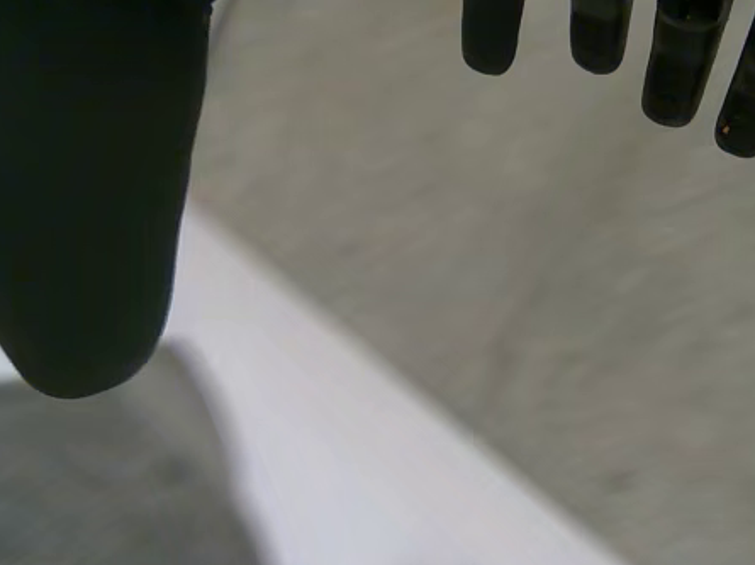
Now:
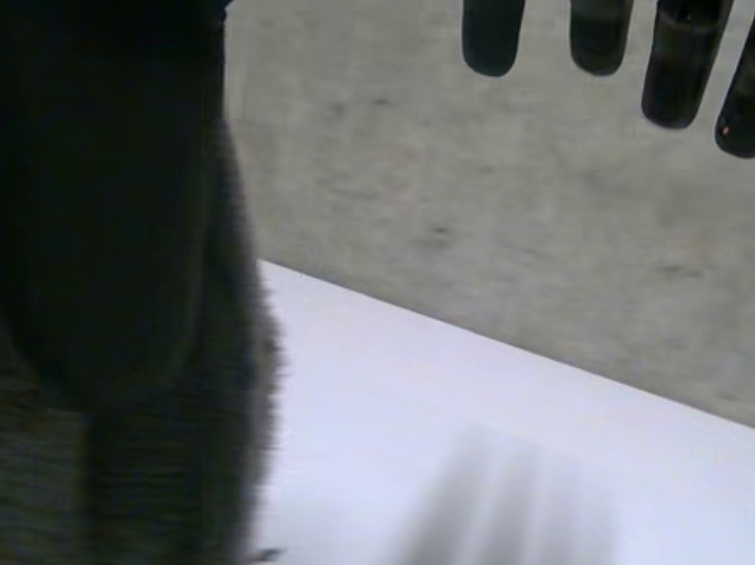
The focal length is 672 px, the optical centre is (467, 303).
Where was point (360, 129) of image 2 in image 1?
[586, 379]
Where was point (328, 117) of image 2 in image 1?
[563, 360]
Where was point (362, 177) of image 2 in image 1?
[575, 413]
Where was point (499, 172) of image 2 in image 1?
[687, 452]
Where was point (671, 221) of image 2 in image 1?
out of view
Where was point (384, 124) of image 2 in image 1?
[606, 382]
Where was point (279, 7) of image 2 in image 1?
[554, 270]
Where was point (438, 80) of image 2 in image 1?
[660, 366]
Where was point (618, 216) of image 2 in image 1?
out of view
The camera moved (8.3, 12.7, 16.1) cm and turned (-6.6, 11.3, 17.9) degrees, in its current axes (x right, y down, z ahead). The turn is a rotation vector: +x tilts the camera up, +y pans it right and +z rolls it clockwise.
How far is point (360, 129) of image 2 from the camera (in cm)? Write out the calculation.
Same point in image 1: (586, 379)
Lens distortion: small
Without the rotation = (586, 379) rotated by (6.6, -11.3, -17.9) degrees = (459, 283)
Shift in y = 283 - 129 = 154 px
Pixels from centre = 283 - 303 = -20 px
Depth = (focal length * move down - pixels from centre * move ahead) / shift = (672 * 12.7 - (-20) * 16.1) / 154 = (8534.4 - (-322)) / 154 = 8856.4 / 154 = 57.5 cm
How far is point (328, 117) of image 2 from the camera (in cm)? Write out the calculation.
Same point in image 1: (563, 360)
Lens distortion: small
Without the rotation = (563, 360) rotated by (6.6, -11.3, -17.9) degrees = (432, 272)
Shift in y = 272 - 117 = 155 px
Pixels from centre = 272 - 303 = -31 px
Depth = (focal length * move down - pixels from centre * move ahead) / shift = (672 * 12.7 - (-31) * 16.1) / 155 = (8534.4 - (-499.1)) / 155 = 9033.5 / 155 = 58.3 cm
